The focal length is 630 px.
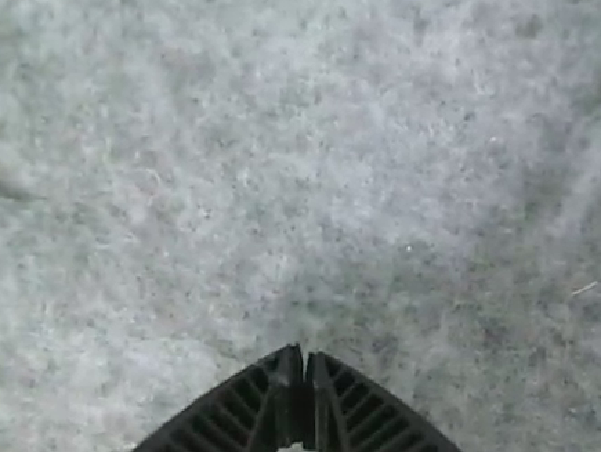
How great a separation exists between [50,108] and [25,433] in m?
0.066

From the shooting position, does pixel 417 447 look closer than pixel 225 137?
Yes

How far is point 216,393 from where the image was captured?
108 mm

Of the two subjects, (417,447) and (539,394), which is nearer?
(417,447)

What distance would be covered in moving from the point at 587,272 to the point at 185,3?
0.098 metres

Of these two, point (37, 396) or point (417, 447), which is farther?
point (37, 396)

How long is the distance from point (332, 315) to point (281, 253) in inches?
0.65

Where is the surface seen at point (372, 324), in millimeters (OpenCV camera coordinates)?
(15, 20, 127)

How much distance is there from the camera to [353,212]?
128mm

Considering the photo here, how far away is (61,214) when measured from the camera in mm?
130

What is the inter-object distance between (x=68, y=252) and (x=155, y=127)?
31mm

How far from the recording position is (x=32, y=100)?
0.431ft

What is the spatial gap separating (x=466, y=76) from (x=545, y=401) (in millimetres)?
68

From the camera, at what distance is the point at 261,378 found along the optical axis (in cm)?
11.5

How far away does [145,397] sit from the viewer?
12.8 cm

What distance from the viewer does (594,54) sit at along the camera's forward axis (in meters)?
0.127

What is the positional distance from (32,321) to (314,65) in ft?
0.253

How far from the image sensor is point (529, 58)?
5.01 inches

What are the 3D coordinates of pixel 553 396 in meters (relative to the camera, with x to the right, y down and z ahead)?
(0.052, 0.035, 0.125)

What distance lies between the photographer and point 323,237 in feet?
0.421

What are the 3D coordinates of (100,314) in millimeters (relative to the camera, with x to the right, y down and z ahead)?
(-41, 18, 129)
